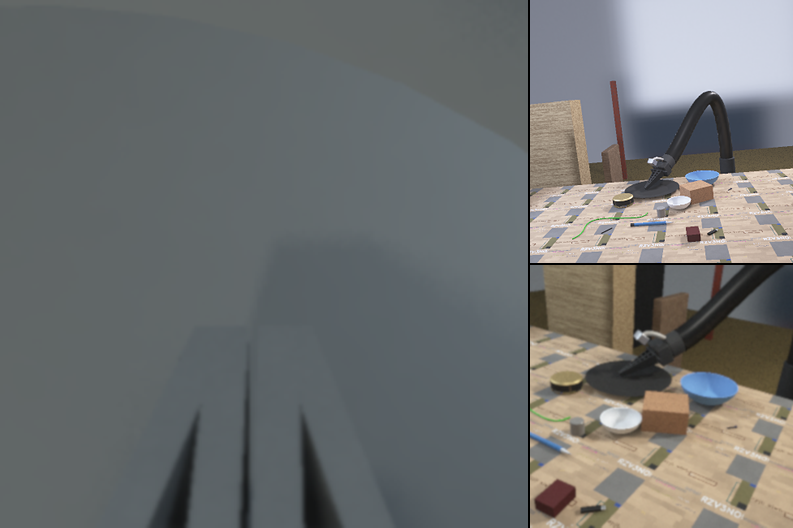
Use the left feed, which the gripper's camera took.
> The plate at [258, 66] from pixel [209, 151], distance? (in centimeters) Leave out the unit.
1.2
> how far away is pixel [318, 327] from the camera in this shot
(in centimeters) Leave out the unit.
12.6
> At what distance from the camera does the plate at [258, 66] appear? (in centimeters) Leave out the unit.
14.4
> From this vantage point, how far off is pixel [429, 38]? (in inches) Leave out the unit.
5.7
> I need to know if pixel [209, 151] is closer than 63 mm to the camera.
No
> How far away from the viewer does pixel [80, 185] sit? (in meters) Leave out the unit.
0.134
